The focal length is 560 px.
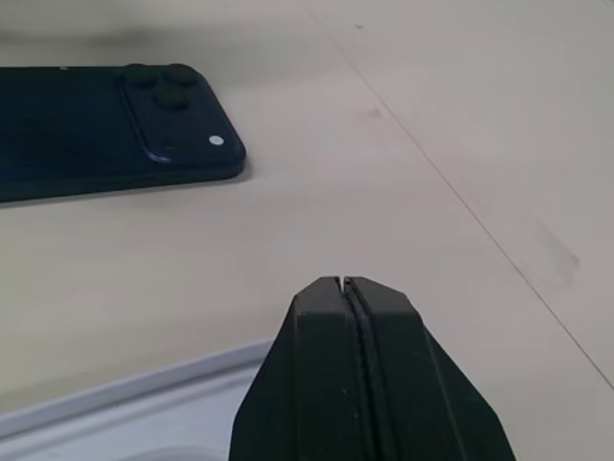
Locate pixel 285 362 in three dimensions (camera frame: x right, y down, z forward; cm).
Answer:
(-0.3, 1.7, 6.9)

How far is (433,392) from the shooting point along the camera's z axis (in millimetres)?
64

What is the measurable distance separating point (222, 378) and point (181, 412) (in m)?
0.016

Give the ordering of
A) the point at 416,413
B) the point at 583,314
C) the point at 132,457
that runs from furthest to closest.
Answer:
the point at 583,314 > the point at 132,457 > the point at 416,413

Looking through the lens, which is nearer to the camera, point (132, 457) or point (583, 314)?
point (132, 457)

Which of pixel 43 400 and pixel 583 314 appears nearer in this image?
pixel 43 400

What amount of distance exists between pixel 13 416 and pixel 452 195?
0.219 meters

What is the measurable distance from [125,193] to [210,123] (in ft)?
0.172

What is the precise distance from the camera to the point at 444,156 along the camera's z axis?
311 mm

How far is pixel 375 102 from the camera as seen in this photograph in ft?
1.089

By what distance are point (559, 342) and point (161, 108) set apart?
199mm

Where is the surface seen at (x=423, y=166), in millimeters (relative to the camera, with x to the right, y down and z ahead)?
(62, -34, 299)

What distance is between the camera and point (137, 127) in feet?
0.771

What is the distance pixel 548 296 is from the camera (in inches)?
9.91

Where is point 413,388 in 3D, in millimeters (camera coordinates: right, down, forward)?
(12, 18, 64)

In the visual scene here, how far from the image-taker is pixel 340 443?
0.059m

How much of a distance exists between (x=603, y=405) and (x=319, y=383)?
0.195 metres

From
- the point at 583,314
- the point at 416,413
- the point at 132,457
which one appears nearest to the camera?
the point at 416,413

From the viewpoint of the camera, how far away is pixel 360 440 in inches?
2.36

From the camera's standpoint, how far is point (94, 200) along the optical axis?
22.0 centimetres

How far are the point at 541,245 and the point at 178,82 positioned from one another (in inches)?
7.58

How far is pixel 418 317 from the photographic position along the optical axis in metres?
0.074
